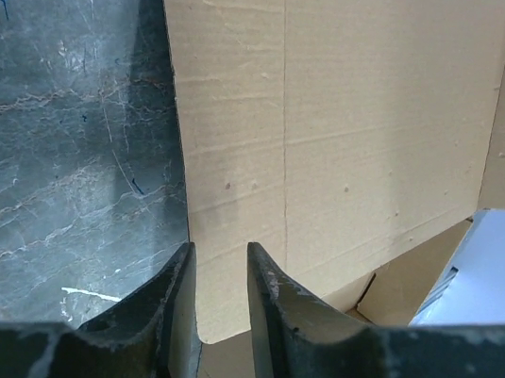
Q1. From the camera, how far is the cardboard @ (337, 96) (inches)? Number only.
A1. 7.6

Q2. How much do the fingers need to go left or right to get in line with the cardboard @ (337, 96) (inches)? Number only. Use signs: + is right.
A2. 2.5

